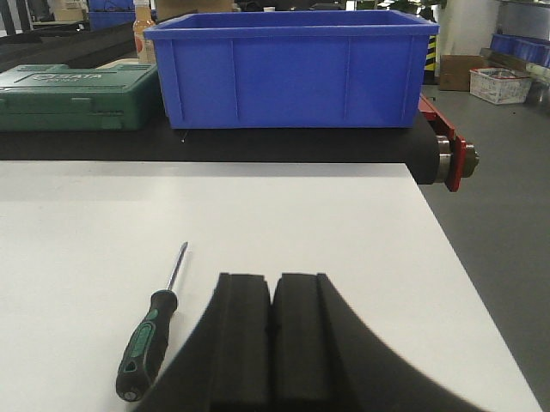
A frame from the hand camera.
Between point (283, 312) and point (414, 143), the lens is nearest to point (283, 312).
Point (185, 105) lies at roughly 76 cm from the camera.
From the viewpoint of this photo, point (327, 293) is 10 cm away.
Of point (314, 148) and point (232, 207), the shallower in depth is point (232, 207).
Going straight from point (232, 207) to point (283, 312) covers 50 cm.
The direct distance between point (298, 111) and point (327, 293) works out to 67 cm.
The distance from the camera to point (298, 111) is 75 cm.
Point (314, 148) and point (414, 143) sit about 17 cm from each other.
